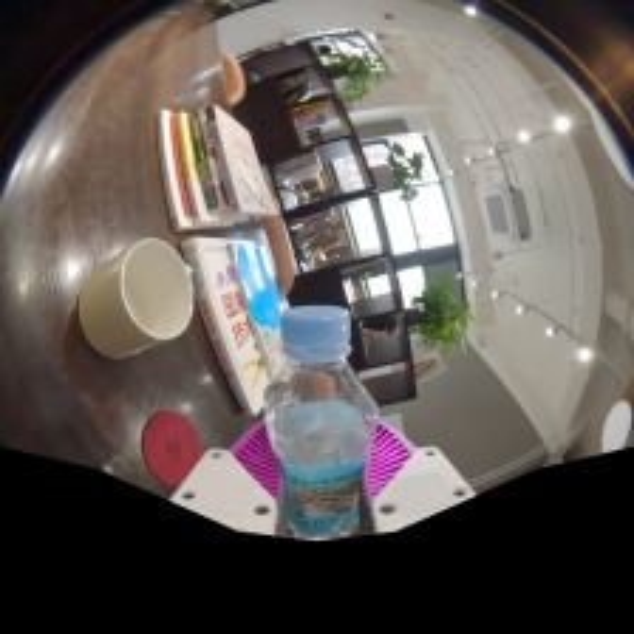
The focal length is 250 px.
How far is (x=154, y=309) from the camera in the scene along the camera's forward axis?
0.668 feet

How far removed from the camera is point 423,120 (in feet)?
13.893

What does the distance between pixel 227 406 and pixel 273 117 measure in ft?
5.365

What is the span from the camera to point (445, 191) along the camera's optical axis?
16.086 ft

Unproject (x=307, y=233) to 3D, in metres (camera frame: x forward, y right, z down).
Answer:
(1.498, -0.067, -0.520)

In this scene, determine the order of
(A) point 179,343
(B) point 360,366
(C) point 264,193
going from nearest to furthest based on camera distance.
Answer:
(A) point 179,343
(C) point 264,193
(B) point 360,366

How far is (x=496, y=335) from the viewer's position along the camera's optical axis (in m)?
4.708

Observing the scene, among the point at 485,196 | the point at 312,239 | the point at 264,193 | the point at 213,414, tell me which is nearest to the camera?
the point at 213,414

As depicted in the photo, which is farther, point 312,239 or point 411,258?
point 411,258

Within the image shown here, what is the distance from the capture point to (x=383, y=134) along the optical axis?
4.640 meters

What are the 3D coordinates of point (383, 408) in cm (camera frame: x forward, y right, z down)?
(405.6, 116.0, 163.5)

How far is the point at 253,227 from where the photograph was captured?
57.8 centimetres

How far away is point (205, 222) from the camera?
32.9 centimetres

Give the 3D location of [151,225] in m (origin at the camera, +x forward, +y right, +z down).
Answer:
(0.246, -0.212, -0.116)

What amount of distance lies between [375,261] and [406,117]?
574.7 centimetres

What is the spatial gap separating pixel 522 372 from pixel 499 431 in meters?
1.720

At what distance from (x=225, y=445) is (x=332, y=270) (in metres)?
1.256

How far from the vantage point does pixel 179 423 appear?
9.08 inches

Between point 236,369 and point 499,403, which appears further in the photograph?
point 499,403

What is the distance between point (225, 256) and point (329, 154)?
1510 millimetres

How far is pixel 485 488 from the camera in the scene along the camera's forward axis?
185.9 centimetres

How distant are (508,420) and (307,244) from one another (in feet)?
12.279

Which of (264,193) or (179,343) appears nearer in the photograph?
(179,343)
